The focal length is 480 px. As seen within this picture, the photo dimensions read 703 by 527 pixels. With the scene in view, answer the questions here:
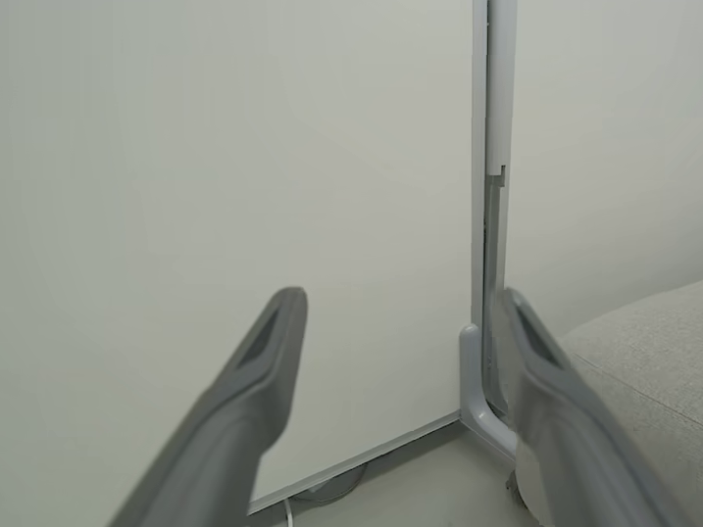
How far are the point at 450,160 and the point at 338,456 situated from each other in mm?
484

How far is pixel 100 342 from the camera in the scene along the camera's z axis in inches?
22.20

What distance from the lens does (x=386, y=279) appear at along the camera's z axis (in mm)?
699

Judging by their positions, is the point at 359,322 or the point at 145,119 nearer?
the point at 145,119

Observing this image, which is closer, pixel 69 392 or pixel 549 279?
pixel 69 392

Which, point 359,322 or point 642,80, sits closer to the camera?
point 359,322

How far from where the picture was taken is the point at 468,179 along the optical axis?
2.344 feet

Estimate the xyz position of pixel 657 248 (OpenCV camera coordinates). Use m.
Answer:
(0.664, -0.034, 0.963)

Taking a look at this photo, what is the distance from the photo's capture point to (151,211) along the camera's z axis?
550 mm

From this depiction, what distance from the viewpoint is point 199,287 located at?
0.592 metres

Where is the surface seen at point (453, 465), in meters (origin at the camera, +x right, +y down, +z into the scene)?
(0.180, 0.357, 0.824)

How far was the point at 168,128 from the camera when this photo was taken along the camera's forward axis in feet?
1.757

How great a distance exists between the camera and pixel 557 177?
31.04 inches

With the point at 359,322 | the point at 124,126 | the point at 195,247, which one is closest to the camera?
the point at 124,126

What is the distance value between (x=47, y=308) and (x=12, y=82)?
0.728 feet

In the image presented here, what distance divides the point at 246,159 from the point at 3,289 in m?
0.276

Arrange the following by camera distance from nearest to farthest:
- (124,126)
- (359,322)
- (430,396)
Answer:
(124,126) → (359,322) → (430,396)

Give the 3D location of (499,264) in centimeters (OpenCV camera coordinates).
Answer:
(25.0, 0.2, 78.5)

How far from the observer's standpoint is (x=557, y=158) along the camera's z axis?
2.546 feet

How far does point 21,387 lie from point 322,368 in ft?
1.123

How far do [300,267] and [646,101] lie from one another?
711 millimetres

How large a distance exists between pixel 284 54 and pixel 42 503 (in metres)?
0.588

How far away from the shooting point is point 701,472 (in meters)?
0.355
